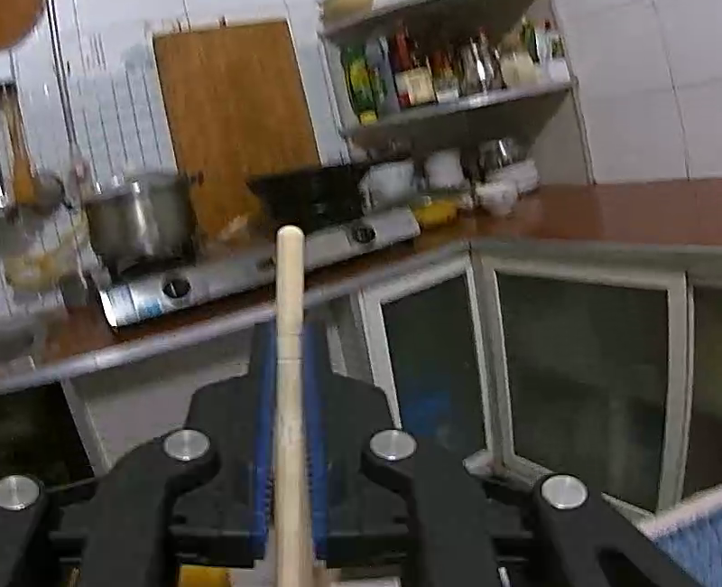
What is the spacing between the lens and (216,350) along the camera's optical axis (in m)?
1.063

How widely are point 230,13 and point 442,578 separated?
5.619 ft

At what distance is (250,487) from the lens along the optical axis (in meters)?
0.076

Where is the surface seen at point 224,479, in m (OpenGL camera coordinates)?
(-0.019, -0.028, -0.077)

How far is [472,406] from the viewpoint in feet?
4.507

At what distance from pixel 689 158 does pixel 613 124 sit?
10.62 inches

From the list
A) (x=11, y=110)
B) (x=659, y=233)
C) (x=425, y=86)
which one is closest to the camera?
(x=659, y=233)

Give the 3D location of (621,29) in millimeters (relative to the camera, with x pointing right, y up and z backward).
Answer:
(747, 681, -1291)

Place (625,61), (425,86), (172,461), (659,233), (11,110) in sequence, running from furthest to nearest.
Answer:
(425,86)
(625,61)
(11,110)
(659,233)
(172,461)

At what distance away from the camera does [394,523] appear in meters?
0.074

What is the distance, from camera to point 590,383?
1116 mm

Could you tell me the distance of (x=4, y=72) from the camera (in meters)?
1.140

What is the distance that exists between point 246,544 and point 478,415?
138.7 cm

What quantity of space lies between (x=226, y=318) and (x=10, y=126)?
823 millimetres

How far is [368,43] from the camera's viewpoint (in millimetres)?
1605

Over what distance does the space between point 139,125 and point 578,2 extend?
1321 millimetres

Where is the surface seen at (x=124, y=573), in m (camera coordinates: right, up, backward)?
(-0.025, -0.034, -0.055)

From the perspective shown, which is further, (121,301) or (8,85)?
(8,85)

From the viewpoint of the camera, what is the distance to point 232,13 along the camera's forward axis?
58.42 inches

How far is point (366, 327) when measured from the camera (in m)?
1.163

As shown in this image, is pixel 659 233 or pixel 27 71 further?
pixel 27 71

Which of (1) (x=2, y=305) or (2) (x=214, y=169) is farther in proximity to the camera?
(2) (x=214, y=169)

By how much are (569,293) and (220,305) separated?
2.273 feet
